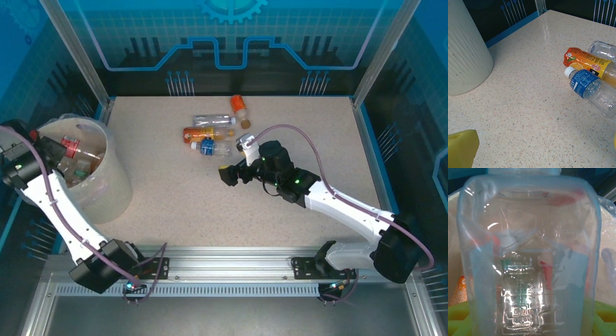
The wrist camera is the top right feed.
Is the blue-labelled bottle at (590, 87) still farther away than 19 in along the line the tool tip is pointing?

no

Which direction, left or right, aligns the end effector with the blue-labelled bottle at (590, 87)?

right

